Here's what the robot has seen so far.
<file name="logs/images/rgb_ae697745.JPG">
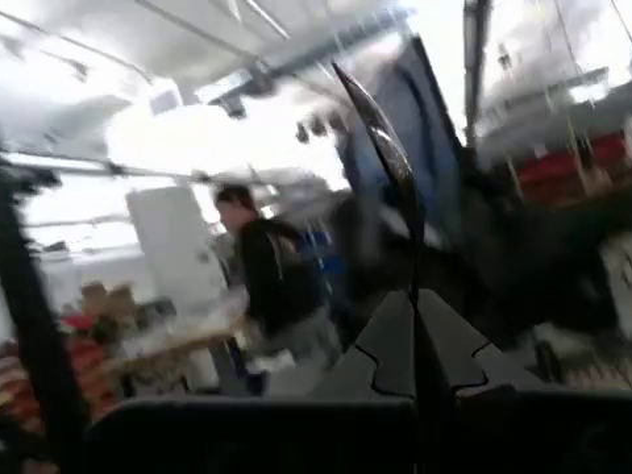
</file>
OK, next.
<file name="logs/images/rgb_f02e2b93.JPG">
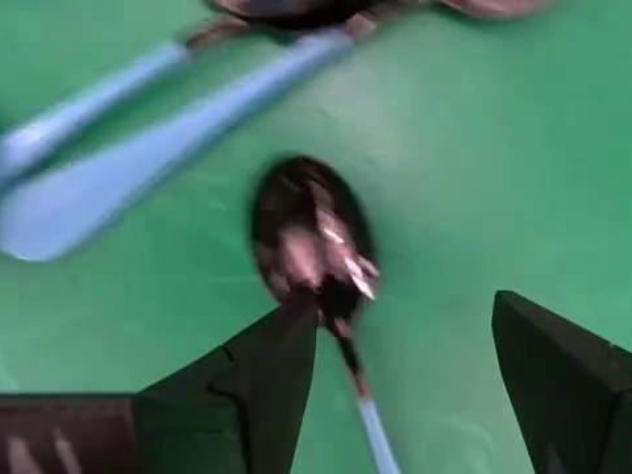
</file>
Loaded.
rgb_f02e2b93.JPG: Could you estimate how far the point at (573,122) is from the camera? 0.13 m
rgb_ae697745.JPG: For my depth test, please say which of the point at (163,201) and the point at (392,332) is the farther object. the point at (163,201)
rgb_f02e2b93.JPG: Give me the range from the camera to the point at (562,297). 0.14 m
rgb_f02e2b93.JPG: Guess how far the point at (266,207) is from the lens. 0.13 m
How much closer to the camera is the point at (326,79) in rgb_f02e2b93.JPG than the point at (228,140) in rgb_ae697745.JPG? 3.96 m
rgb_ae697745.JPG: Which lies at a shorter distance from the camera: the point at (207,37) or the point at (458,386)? the point at (458,386)
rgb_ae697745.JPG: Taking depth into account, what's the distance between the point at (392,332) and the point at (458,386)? 0.02 m
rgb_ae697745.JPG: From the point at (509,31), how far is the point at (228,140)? 2.72 m
